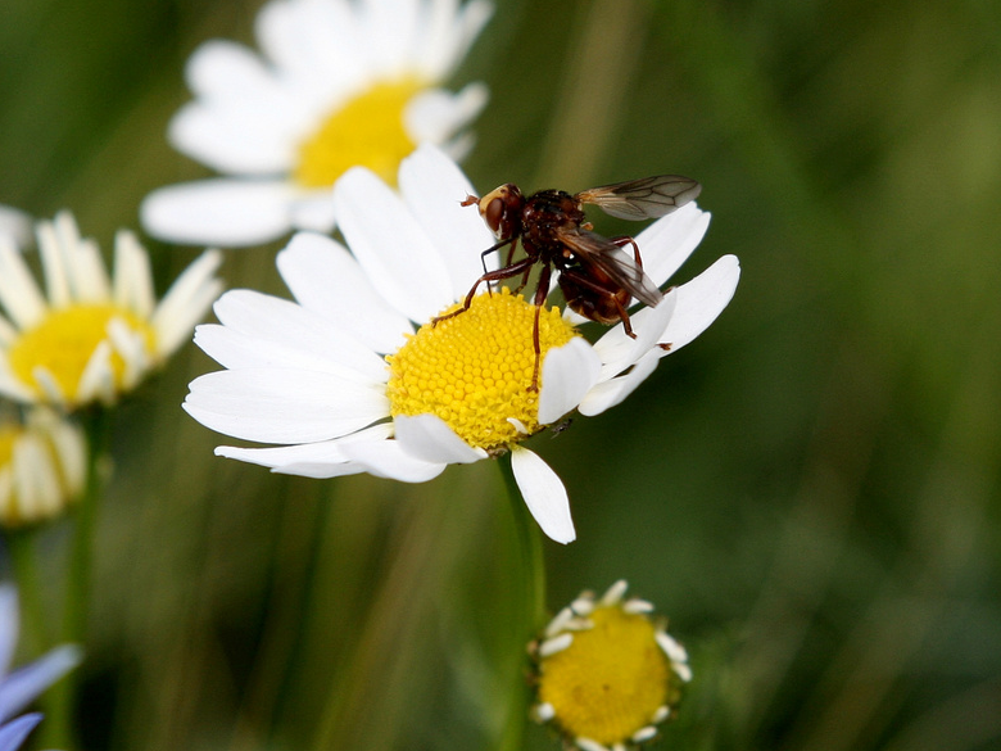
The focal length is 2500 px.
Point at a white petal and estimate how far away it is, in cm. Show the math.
Position in the image: (284, 405)
Opposite edges: (181, 403), (389, 407)
Size in pixels = sqrt((389 - 181)^2 + (407 - 403)^2) = 208 px
Physical size ≈ 1.1 cm
Depth = focal length * physical size / size in pixels = 2500 * 1.1 / 208 = 13.2 cm
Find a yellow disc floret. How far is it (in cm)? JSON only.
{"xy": [476, 367], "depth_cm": 12.5}
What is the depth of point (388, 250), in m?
0.13
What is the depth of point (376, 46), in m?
0.17
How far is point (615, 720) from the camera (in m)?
0.12
